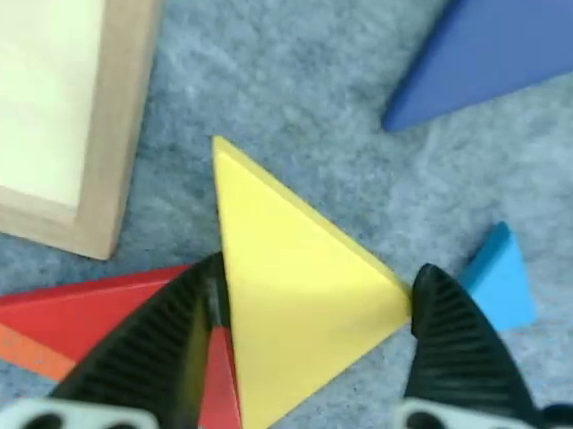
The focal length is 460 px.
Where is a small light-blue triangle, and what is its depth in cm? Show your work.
Position in the image: (497, 281)
Edge pixels: (478, 247), (534, 319)
Size in pixels = √((534 - 478)² + (319 - 247)²) = 91 px
Actual size ≈ 2.7 cm
Depth = focal length × actual size / size in pixels = 460 × 2.7 / 91 = 13.6 cm
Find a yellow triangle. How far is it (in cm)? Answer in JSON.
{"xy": [289, 296], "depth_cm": 11.1}
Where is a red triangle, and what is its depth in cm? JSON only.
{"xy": [91, 312], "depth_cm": 13.4}
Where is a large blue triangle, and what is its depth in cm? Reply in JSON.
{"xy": [509, 31], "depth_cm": 9.5}
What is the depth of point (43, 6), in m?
0.10
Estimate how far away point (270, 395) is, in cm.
13.4
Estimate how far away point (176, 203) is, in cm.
13.0
